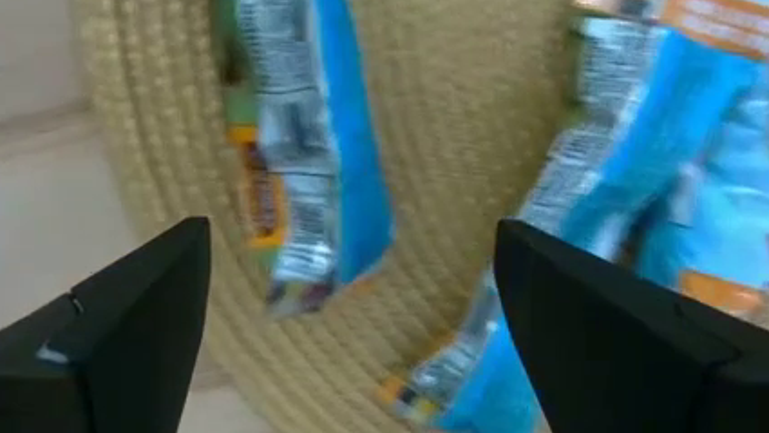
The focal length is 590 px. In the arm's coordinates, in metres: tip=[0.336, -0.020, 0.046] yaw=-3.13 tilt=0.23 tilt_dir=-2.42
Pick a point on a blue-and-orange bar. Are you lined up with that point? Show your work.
Blue-and-orange bar: pixel (684, 118)
Where the gripper would land: (339, 223)
Offset right in the picture ≈ 0.077 m
Offset up in the picture ≈ 0.020 m
Picture right, in the arm's axes = (cos(yaw), sin(yaw)) = (cos(-3.13), sin(-3.13)) = (-1.000, -0.012)
Picture up, in the arm's axes = (-sin(yaw), cos(yaw)) = (0.012, -1.000)
Move = offset right × picture right + offset up × picture up = 0.077 × (-1.000, -0.012) + 0.020 × (0.012, -1.000) = (-0.077, -0.021) m
Goal = tip + move = (0.336, -0.020) + (-0.077, -0.021) = (0.259, -0.041) m
Distance to move = √((-0.077)² + (-0.021)²) = 0.080 m
Lined up (within 0.02 m)? 0.080 ≥ 0.02, so no
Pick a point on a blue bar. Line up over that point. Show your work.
Blue bar: pixel (292, 82)
Where the gripper would land: (339, 223)
Offset right in the picture ≈ -0.010 m
Offset up in the picture ≈ 0.029 m
Picture right, in the arm's axes = (cos(yaw), sin(yaw)) = (cos(-3.13), sin(-3.13)) = (-1.000, -0.012)
Picture up, in the arm's axes = (-sin(yaw), cos(yaw)) = (0.012, -1.000)
Move = offset right × picture right + offset up × picture up = -0.010 × (-1.000, -0.012) + 0.029 × (0.012, -1.000) = (0.010, -0.029) m
Goal = tip + move = (0.336, -0.020) + (0.010, -0.029) = (0.346, -0.049) m
Distance to move = √(0.010² + (-0.029)²) = 0.031 m
Lined up to begin with (within 0.02 m)? 0.031 ≥ 0.02, so no
